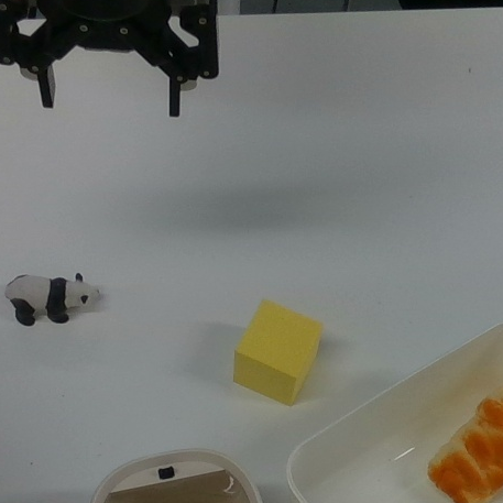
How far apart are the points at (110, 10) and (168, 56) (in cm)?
7.7
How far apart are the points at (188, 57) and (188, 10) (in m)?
0.047
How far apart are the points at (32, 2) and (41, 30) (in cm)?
3.9
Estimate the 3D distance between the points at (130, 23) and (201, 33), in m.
0.046
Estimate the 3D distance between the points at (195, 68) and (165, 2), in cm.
5.5
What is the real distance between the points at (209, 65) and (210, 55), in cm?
0.9
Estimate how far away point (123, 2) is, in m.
0.582
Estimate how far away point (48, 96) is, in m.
0.693
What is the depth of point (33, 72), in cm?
66.8
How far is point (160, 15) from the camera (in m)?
0.621
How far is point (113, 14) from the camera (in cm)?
58.8
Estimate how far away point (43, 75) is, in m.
0.673
